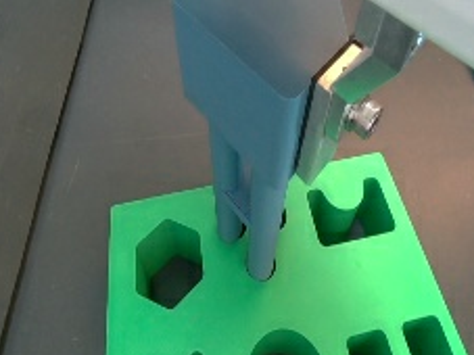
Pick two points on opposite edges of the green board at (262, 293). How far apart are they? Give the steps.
True size ≈ 23.1 cm
Opposite edges: (109, 293), (439, 293)
Apparent size = 439 - 109 = 330 px
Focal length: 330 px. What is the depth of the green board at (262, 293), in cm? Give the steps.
Distance from the camera = focal length × true size / apparent size = 330 × 23.1 / 330 = 23.1 cm
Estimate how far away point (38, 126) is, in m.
0.34
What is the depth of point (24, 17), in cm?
36.6
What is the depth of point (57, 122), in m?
0.36
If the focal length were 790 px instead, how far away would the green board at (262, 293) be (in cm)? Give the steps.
Distance from the camera = focal length × true size / apparent size = 790 × 23.1 / 330 = 55.3 cm
